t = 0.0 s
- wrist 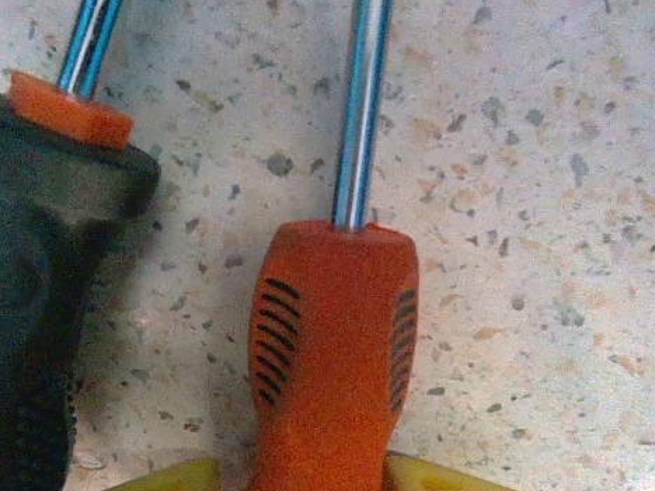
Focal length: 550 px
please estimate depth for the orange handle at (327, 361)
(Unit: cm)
The picture puts the orange handle at (327, 361) at a depth of 6.8 cm.
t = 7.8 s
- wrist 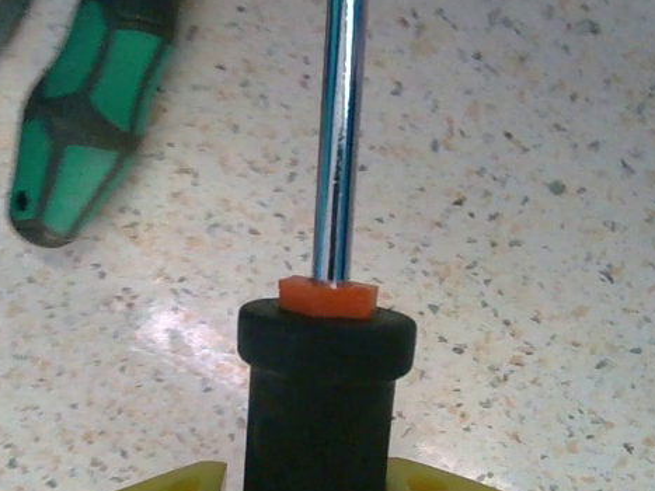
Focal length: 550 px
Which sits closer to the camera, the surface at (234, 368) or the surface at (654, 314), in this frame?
Looking at the surface at (234, 368) and the surface at (654, 314), what sits nearer the lens is the surface at (654, 314).
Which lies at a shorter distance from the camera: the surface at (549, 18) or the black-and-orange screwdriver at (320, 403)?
Of the surface at (549, 18) and the black-and-orange screwdriver at (320, 403), the one in front from the camera's view is the black-and-orange screwdriver at (320, 403).
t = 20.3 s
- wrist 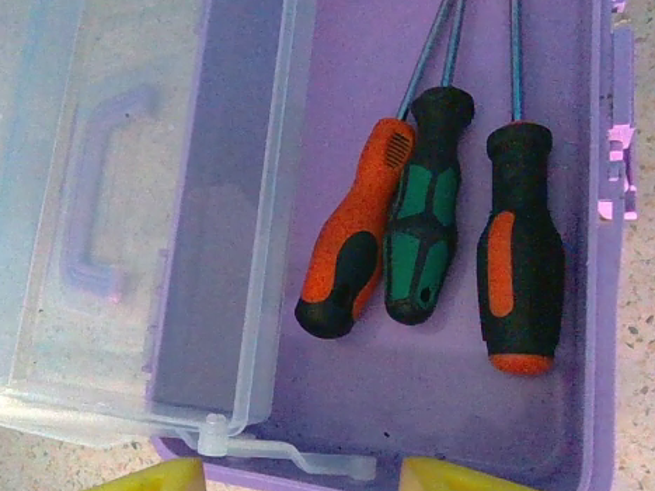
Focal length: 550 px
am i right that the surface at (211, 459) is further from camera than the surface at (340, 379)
No.
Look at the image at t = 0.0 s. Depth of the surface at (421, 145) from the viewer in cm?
The surface at (421, 145) is at a depth of 7.9 cm.
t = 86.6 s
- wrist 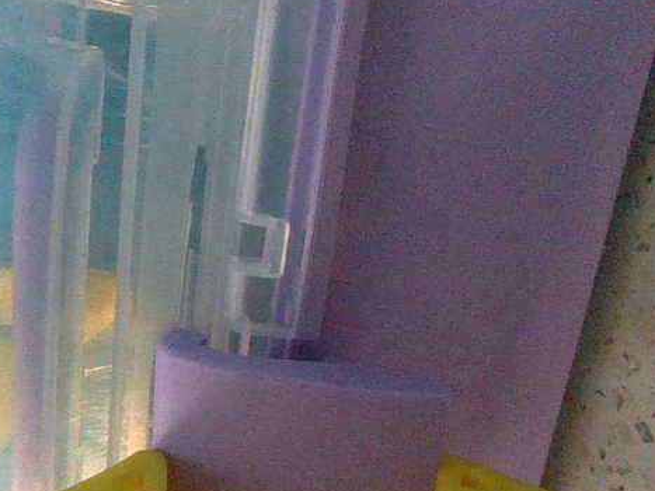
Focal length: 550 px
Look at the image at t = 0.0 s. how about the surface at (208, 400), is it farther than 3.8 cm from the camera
Yes.
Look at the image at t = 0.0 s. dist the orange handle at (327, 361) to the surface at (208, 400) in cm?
The surface at (208, 400) lies at a distance from the orange handle at (327, 361) of about 3.1 cm.
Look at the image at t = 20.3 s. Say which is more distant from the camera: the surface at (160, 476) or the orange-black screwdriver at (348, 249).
As for the surface at (160, 476) and the orange-black screwdriver at (348, 249), the farther away is the orange-black screwdriver at (348, 249).
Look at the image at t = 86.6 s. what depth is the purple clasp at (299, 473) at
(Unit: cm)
The distance from the camera to the purple clasp at (299, 473) is 7.8 cm.
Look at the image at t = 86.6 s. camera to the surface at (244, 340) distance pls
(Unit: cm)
The range from the camera to the surface at (244, 340) is 9.2 cm.
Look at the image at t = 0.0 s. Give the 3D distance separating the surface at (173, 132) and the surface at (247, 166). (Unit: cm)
A straight line from the surface at (173, 132) to the surface at (247, 166) would be 1.2 cm long.
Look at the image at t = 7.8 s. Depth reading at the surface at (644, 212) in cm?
Relative to the camera, the surface at (644, 212) sits at a depth of 13.2 cm.
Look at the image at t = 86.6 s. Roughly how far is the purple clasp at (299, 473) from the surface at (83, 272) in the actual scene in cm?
Measured point to point, the purple clasp at (299, 473) and the surface at (83, 272) are 5.0 cm apart.
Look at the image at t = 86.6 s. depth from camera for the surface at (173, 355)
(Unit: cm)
Looking through the camera, the surface at (173, 355) is about 8.1 cm away.
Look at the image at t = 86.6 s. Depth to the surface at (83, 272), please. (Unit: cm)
From the lens, the surface at (83, 272) is about 9.3 cm away.
